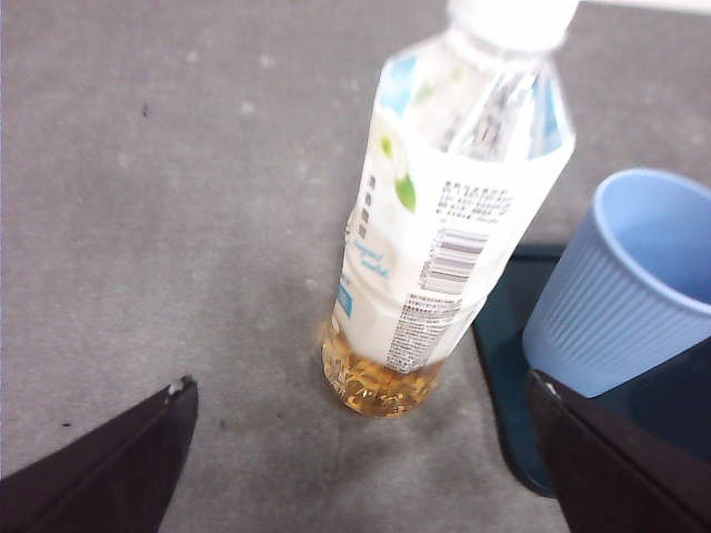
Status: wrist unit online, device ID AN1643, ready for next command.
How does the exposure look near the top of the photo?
Bright and washed out
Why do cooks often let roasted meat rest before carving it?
Resting helps the meat keep more of its juices when it is cut.
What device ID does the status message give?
AN1643
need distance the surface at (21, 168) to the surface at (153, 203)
About 89 mm.
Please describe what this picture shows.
A bottle with a mostly white label and amber-coloured contents stands on a grey surface beside a blue cup on a dark tray, with dark gripper fingers at the lower edges.
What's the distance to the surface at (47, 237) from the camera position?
About 301 mm.
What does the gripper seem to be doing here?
Probably approaching a bottle to grasp it
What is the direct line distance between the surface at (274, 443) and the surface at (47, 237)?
About 186 mm.
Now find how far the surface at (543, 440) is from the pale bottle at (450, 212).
About 69 mm.
